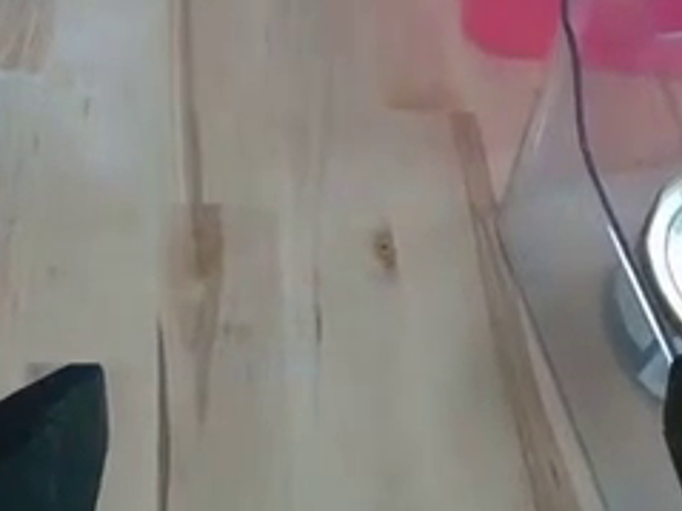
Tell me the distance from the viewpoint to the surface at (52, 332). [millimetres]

313 millimetres

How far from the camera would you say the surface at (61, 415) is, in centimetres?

8.9 centimetres

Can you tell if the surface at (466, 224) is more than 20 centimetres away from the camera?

yes

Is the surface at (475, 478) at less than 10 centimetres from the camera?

no

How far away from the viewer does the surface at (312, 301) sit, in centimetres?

33.4 centimetres

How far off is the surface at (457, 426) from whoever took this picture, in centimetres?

31.7 centimetres

